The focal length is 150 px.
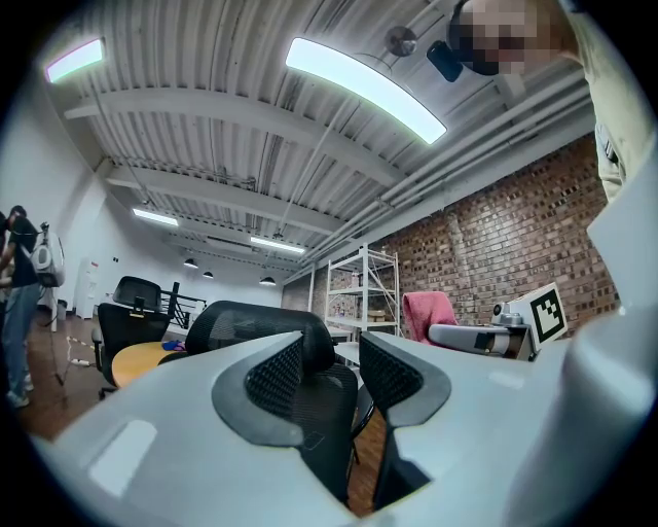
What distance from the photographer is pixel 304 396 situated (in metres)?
0.317

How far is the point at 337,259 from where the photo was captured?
12.421 feet

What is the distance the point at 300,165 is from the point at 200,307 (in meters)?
3.244

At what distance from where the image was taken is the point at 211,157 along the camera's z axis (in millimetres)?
1687

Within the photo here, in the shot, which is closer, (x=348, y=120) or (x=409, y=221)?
(x=348, y=120)

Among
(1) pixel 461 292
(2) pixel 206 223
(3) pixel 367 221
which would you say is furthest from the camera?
(2) pixel 206 223

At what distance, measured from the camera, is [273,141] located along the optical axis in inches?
61.84

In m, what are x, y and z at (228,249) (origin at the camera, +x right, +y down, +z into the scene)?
(-3.133, -0.265, 4.211)

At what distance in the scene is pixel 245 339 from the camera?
0.313 meters

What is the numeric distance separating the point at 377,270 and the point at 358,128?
2012 millimetres

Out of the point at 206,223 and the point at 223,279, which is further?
the point at 223,279

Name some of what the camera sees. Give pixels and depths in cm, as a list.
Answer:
- chair (277, 329): 36.2 cm

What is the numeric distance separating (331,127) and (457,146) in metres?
1.234

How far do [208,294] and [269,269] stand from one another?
2.122 m

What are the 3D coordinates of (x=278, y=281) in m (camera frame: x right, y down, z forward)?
(-1.827, 0.788, 5.079)

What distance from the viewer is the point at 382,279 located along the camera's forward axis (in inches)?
92.66

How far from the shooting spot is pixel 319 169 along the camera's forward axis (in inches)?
79.22

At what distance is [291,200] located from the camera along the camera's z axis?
2102 mm
